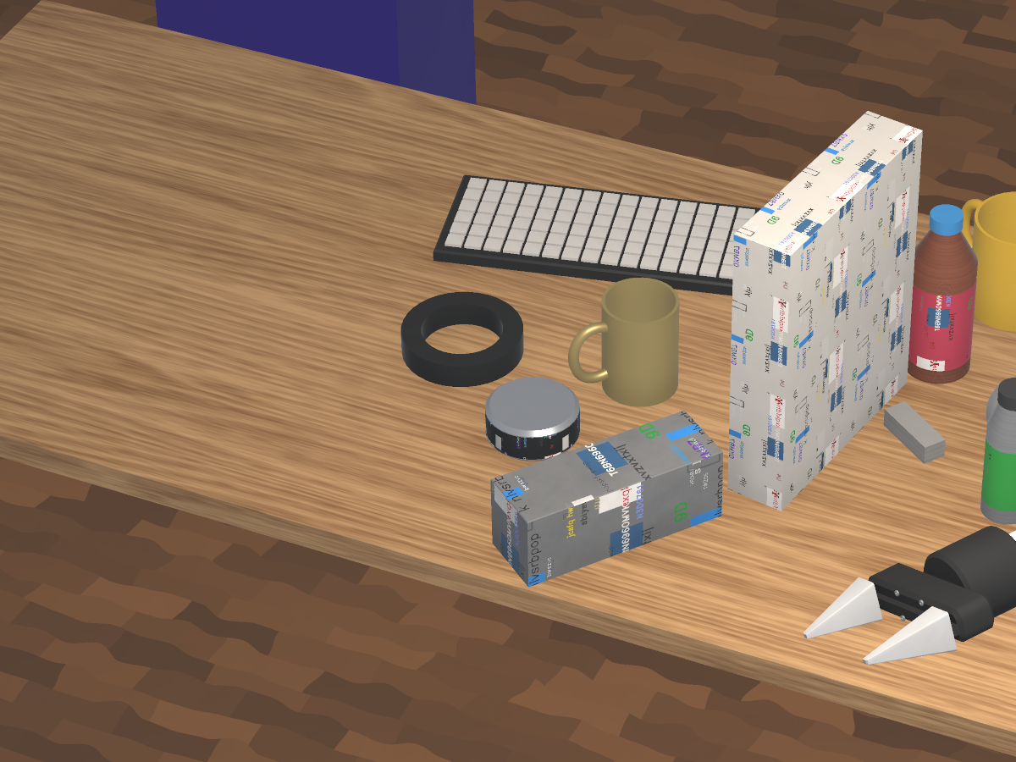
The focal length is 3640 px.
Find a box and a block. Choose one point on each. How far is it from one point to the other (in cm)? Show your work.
Box: pixel (822, 308), depth ~ 310.6 cm
Block: pixel (914, 432), depth ~ 324.0 cm
Difference in the image plane ~ 14.3 cm
Depth difference = 324.0 - 310.6 = 13.4 cm
Straight-line distance = sqrt(difference in the image plane**2 + depth difference**2) = sqrt(14.3**2 + 13.4**2) = 19.6 cm
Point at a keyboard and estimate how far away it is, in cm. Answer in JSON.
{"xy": [592, 234], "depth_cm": 348.7}
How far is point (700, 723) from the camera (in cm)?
401.4
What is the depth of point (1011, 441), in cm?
311.0
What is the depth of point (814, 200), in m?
3.073
